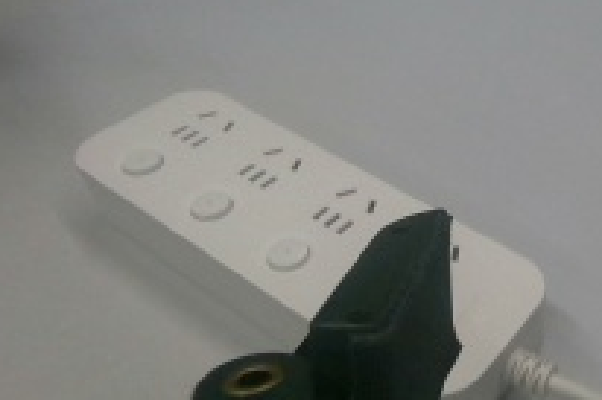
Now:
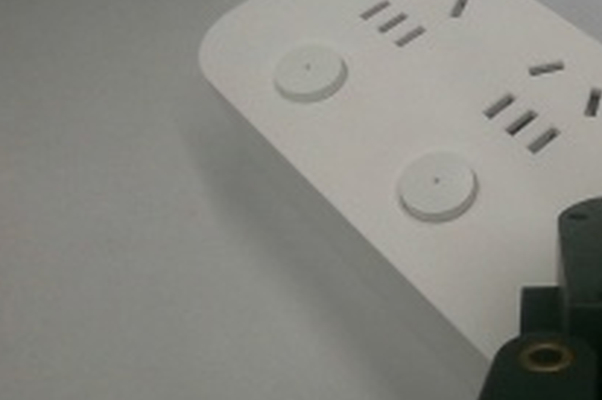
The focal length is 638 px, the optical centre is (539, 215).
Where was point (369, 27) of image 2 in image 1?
[176, 138]
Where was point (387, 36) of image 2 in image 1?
[186, 142]
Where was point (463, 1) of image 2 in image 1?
[230, 123]
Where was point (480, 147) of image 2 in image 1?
[234, 187]
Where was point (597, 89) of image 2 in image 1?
[299, 158]
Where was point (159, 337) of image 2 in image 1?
[47, 312]
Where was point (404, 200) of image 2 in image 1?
[193, 212]
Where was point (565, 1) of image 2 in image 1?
[306, 124]
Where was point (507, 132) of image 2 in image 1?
[249, 180]
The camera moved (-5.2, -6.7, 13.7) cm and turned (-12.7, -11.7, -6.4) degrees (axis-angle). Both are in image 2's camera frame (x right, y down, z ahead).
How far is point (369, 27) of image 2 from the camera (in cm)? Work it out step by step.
Match in image 1: (176, 138)
Lens distortion: small
With the camera's turn undone = (176, 138) rotated by (12.7, 11.7, 6.4) degrees = (335, -31)
Parallax in y = -31 - 27 = -58 px
Pixels from centre = -31 - 215 = -246 px
Depth = (focal length × move down - pixels from centre × move ahead) / parallax = (638 × (-6.7) - (-246) × 13.7) / (-58) = (-4274.6 - (-3370.2)) / (-58) = -904.4 / (-58) = 15.6 cm
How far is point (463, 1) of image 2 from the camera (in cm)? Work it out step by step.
Match in image 1: (230, 123)
Lens distortion: small
With the camera's turn undone = (230, 123) rotated by (12.7, 11.7, 6.4) degrees = (384, -43)
Parallax in x = 384 - 463 = -79 px
Pixels from centre = 384 - 539 = -155 px
Depth = (focal length × move right - pixels from centre × move ahead) / parallax = (638 × (-5.2) - (-155) × 13.7) / (-79) = (-3317.6 - (-2123.5)) / (-79) = -1194.1 / (-79) = 15.1 cm
